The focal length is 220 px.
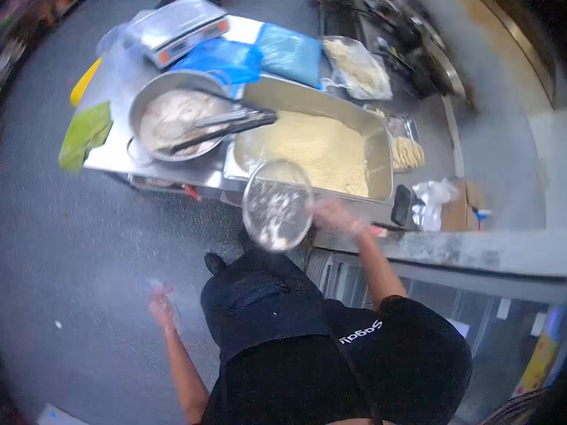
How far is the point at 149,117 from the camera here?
44.0 cm

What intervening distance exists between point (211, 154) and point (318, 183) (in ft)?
1.114

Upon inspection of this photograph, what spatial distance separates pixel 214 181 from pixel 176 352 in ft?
1.809

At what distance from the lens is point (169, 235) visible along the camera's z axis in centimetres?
117.6

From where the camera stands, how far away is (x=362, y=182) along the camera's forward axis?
0.742 metres

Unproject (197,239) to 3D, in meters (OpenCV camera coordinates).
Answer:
(-0.515, 0.165, 1.233)

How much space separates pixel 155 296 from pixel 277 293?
1.068ft

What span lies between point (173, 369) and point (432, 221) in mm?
1051

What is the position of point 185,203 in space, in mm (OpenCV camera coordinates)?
(-591, -56, 1225)

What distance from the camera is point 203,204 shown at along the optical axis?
4.152ft

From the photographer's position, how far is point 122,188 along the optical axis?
3.495 ft

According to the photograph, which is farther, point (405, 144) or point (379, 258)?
point (405, 144)

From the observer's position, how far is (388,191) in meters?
0.728

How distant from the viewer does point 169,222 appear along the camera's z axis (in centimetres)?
119.3

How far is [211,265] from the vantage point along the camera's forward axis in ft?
4.105

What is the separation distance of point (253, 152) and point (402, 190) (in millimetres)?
634

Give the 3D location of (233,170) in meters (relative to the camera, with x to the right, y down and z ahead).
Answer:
(-0.109, -0.094, 0.470)

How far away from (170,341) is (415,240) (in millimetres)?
849

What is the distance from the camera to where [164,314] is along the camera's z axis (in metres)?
0.448
